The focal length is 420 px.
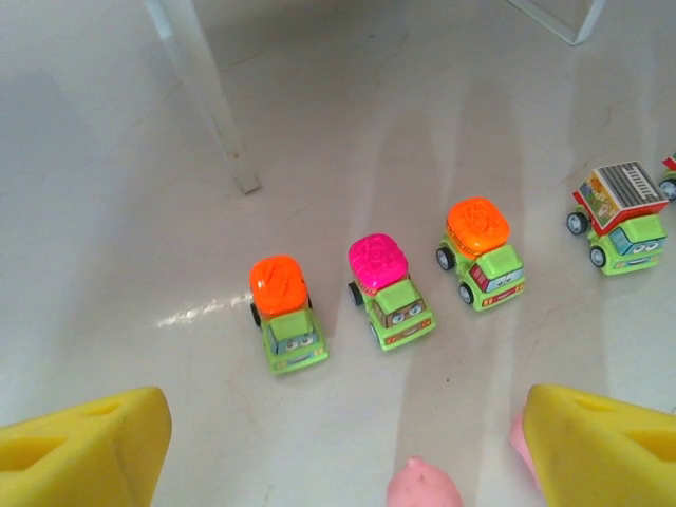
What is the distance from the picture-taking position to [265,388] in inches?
7.99

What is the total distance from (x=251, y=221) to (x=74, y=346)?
118mm

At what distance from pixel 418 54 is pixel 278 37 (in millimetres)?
121

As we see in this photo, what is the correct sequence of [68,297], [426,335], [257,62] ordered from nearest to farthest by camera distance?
[426,335], [68,297], [257,62]

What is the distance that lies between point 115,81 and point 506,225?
1.059 ft

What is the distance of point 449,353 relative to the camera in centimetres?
20.7

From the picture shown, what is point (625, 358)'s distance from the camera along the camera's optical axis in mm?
200

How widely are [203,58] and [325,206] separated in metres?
0.107

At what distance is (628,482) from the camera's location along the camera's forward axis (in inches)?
2.41

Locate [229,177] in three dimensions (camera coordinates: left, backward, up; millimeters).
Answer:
(72, -275, 50)

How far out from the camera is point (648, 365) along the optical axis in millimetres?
198

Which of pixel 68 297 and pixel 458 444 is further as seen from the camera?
pixel 68 297

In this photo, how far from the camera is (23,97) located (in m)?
0.333

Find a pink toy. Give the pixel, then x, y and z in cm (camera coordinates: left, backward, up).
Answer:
[423, 489], at (-3.2, -15.5, -8.9)

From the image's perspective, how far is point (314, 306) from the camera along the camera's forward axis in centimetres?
22.4

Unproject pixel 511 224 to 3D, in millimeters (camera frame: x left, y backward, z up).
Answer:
(-102, -243, 17)

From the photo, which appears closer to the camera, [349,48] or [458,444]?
[458,444]

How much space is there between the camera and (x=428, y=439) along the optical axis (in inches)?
7.35
